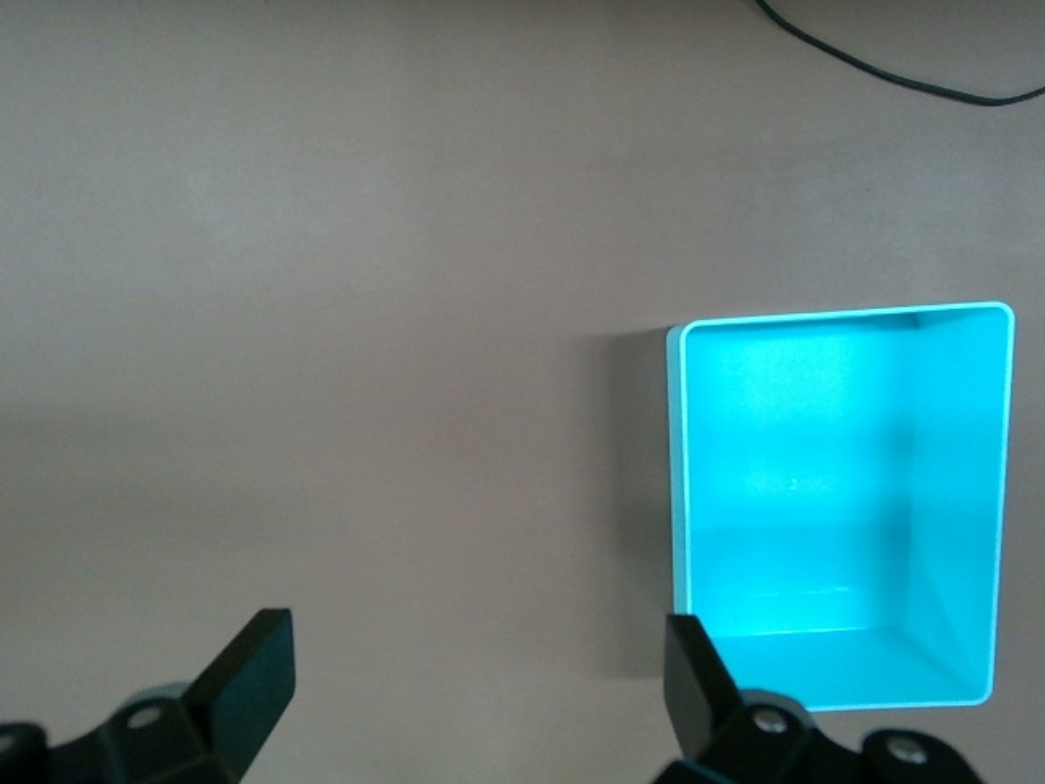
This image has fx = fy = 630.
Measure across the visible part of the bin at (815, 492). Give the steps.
Real span: about 32.3 cm
Edge pixels: (840, 313), (851, 710)
Span in pixels = sqrt((851 - 840)^2 + (710 - 313)^2) = 397 px
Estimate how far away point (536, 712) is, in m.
0.613
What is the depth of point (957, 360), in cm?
50.4
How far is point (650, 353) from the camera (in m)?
0.556
